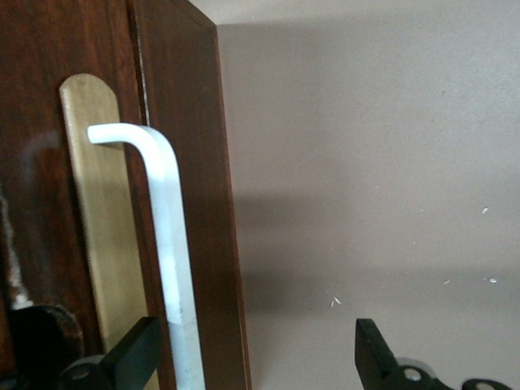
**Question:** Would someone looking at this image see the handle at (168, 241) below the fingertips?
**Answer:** No

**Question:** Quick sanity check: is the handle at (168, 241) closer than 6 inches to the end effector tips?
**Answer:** Yes

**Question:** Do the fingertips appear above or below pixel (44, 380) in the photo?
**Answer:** Above

